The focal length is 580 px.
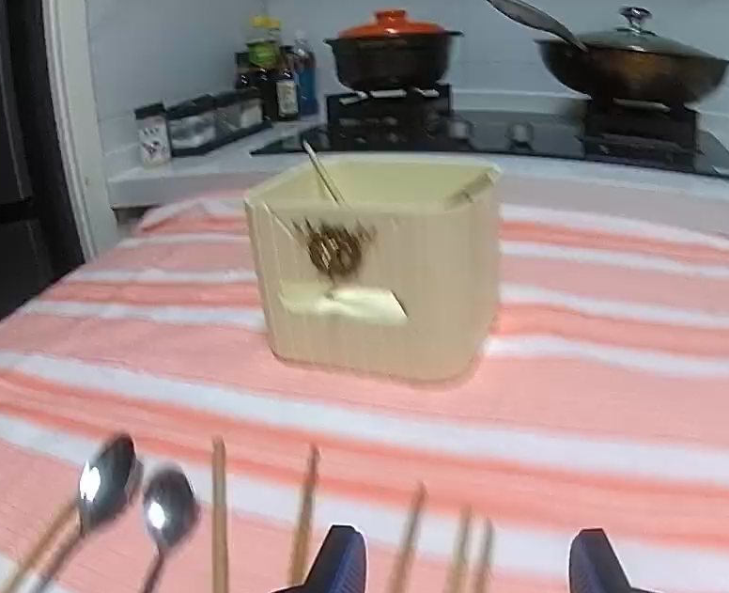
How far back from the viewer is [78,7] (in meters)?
0.729

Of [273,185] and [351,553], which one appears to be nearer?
[351,553]

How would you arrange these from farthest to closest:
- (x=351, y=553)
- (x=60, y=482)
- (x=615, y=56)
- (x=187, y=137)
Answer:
1. (x=187, y=137)
2. (x=615, y=56)
3. (x=60, y=482)
4. (x=351, y=553)

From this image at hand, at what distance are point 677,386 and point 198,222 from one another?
1.961 ft

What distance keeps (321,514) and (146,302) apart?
13.22 inches

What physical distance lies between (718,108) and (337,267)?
969 millimetres

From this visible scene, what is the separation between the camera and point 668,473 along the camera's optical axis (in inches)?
10.07

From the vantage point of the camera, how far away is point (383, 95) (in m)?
0.900

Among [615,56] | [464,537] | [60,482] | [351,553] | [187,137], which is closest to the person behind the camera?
[351,553]

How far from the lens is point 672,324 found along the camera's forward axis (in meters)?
0.388

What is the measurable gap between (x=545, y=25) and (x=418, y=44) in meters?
0.265

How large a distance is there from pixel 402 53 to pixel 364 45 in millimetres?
59

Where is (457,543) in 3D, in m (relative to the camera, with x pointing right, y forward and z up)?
(0.040, 0.239, -0.111)

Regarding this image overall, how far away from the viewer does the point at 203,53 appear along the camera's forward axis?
1.011 metres

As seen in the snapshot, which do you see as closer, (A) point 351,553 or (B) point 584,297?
(A) point 351,553

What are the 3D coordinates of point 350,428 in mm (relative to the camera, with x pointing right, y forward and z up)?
(-9, 326, -75)

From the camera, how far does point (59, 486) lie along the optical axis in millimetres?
305

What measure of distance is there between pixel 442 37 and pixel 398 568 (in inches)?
32.15

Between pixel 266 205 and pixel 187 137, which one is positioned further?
pixel 187 137

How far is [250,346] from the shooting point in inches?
16.66

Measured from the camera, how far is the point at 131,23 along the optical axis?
2.745ft

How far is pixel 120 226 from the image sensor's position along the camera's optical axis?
2.913ft

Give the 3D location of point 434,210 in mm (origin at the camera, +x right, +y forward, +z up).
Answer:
(37, 309, 47)
